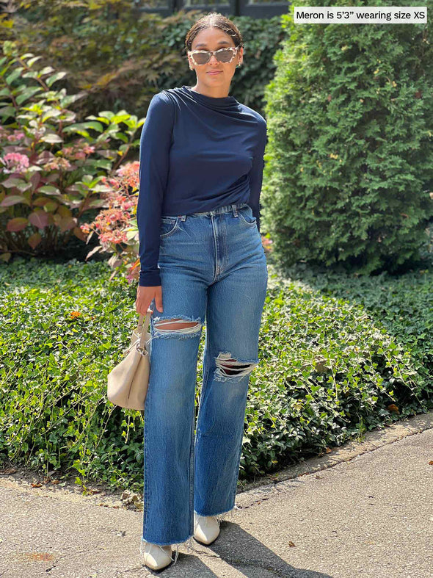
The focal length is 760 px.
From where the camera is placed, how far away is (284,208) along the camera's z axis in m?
6.14

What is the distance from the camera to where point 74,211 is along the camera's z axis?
7191 millimetres

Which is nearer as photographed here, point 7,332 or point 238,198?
point 238,198

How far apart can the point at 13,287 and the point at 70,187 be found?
4.80 ft

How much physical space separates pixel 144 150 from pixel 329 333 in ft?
7.61

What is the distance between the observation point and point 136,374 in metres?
2.53

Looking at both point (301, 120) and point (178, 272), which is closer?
point (178, 272)

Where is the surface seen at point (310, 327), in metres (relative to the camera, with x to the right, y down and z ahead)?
(0.56, 0.23, 4.50)

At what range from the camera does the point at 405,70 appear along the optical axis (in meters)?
5.75

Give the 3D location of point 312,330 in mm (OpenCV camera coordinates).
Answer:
(565, 247, 4457)

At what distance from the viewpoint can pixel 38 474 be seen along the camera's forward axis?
3.45m

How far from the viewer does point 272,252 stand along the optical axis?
6379 mm

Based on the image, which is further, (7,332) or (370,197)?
(370,197)

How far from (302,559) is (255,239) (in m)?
1.14

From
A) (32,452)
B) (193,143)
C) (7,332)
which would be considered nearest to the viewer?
(193,143)

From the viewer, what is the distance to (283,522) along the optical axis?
2922mm

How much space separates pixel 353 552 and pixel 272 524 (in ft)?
1.17

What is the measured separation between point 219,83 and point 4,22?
20.7ft

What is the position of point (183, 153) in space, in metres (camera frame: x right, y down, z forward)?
(-0.11, -0.44, 2.46)

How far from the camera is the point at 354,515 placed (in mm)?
2949

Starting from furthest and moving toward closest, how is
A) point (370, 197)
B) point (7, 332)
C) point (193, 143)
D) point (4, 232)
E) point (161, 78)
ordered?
point (161, 78)
point (4, 232)
point (370, 197)
point (7, 332)
point (193, 143)

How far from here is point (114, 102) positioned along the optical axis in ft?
27.3

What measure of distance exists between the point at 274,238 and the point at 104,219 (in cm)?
149
